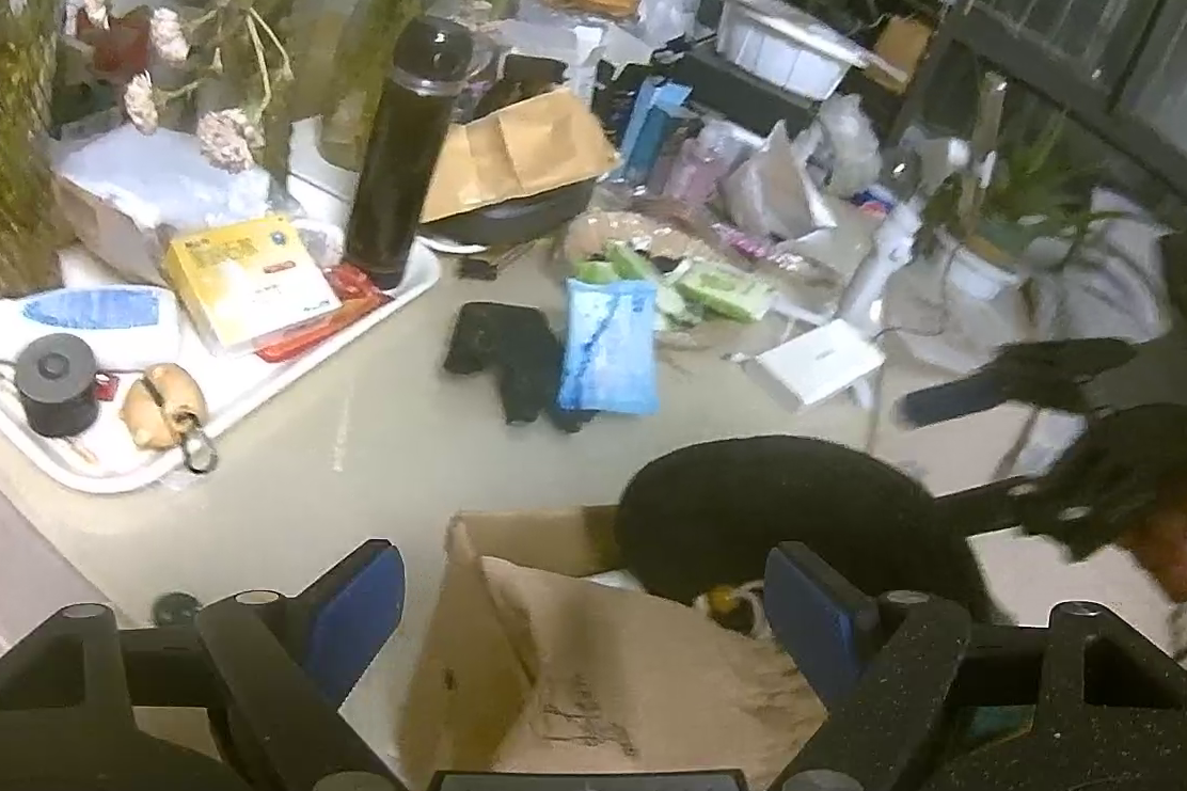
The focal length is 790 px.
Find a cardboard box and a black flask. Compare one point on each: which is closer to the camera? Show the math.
Cardboard box: pixel (487, 646), depth ≈ 26.3 cm
Black flask: pixel (407, 155), depth ≈ 60.2 cm
Comparison: 26.3 < 60.2
Closer to the camera: cardboard box
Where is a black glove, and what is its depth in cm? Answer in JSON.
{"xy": [513, 363], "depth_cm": 63.2}
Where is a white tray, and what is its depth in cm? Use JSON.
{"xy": [380, 315], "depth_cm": 62.0}
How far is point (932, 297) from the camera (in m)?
1.645
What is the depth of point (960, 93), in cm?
176.6
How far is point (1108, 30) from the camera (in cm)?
180.3
